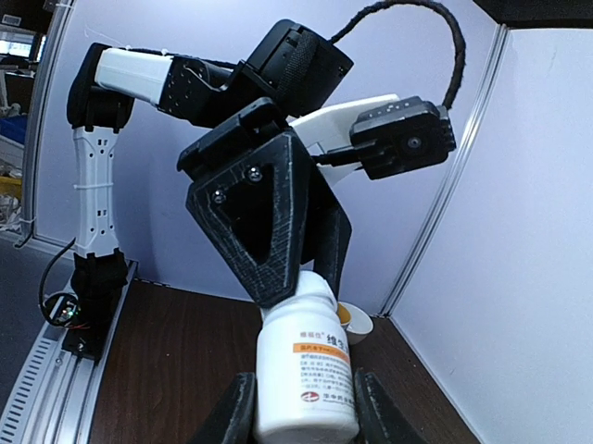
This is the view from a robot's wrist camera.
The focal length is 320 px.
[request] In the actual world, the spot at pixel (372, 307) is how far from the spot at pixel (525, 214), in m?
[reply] Best guess: 0.529 m.
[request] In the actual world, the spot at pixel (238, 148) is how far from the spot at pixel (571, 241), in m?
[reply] Best guess: 0.656 m.
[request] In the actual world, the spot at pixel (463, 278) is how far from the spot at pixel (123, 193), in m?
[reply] Best guess: 0.827 m.
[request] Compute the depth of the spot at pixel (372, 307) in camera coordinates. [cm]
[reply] The spot at pixel (372, 307) sits about 92.5 cm away.
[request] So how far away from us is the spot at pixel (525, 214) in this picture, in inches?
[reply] I'd estimate 23.0 in.
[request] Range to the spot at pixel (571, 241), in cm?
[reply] It's roughly 46.6 cm from the lens.
